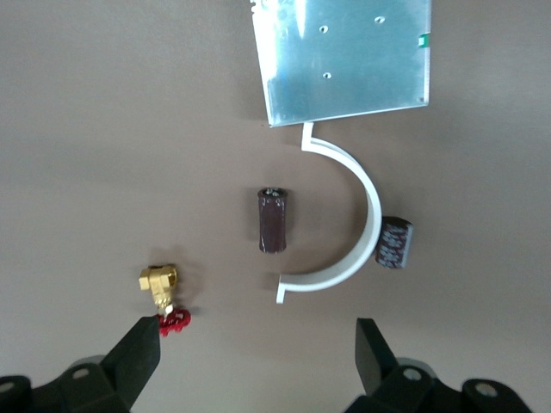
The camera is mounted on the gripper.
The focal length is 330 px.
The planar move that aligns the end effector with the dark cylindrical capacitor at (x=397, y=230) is 5.0 in right and 1.1 in up.
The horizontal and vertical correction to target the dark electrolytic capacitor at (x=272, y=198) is 0.2 in right and 2.3 in up.
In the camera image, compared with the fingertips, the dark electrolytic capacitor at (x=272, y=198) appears higher.
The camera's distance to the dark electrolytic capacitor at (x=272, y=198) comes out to 12.6 in.
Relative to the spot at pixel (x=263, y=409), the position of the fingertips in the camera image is higher.
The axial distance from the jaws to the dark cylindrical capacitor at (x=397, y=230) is 6.5 in.
